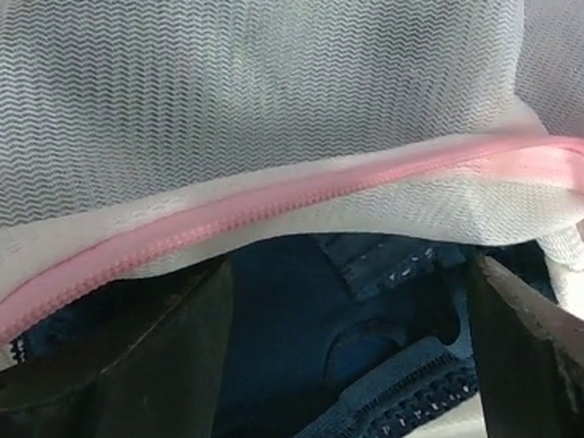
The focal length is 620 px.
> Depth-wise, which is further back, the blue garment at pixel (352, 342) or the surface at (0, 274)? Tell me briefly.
the blue garment at pixel (352, 342)
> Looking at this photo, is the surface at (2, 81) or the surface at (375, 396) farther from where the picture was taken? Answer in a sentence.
The surface at (375, 396) sits farther back.
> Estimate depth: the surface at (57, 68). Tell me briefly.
Estimated at 11.4 centimetres.
